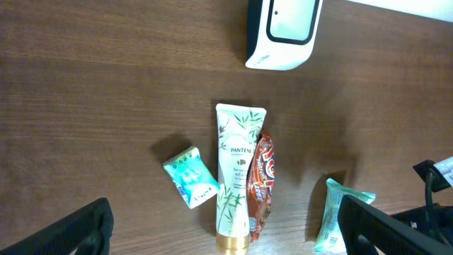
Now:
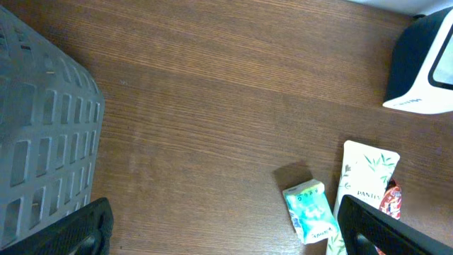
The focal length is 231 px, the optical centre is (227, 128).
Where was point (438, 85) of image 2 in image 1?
[275, 40]
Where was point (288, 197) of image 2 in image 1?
[165, 167]
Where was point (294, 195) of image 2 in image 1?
[169, 164]
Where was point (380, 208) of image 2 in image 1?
[255, 160]
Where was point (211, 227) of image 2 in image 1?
hidden
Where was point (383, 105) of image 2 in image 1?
[247, 66]
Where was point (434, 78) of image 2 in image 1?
[272, 34]
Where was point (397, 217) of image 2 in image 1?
[270, 164]
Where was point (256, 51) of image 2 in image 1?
[109, 26]
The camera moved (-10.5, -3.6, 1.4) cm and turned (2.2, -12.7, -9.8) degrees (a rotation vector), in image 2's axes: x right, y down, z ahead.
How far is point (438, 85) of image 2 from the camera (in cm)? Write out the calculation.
Same point in image 1: (275, 40)
Lens distortion: small
With the camera's turn undone = (275, 40) rotated by (-2.2, 12.7, 9.8) degrees = (346, 58)
Disparity in x = 346 - 438 = -92 px
Pixels from centre = 346 - 227 = 119 px
Depth = (focal length * move right - pixels from centre * move ahead) / disparity = (231 * (-10.5) - 119 * 1.4) / (-92) = (-2425.5 - 166.6) / (-92) = -2592.1 / (-92) = 28.2 cm
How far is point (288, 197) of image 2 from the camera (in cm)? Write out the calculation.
Same point in image 1: (165, 167)
Lens distortion: small
With the camera's turn undone = (165, 167) rotated by (-2.2, 12.7, 9.8) degrees = (211, 168)
Disparity in x = 211 - 288 = -77 px
Pixels from centre = 211 - 227 = -16 px
Depth = (focal length * move right - pixels from centre * move ahead) / disparity = (231 * (-10.5) - (-16) * 1.4) / (-77) = (-2425.5 - (-22.4)) / (-77) = -2403.1 / (-77) = 31.2 cm
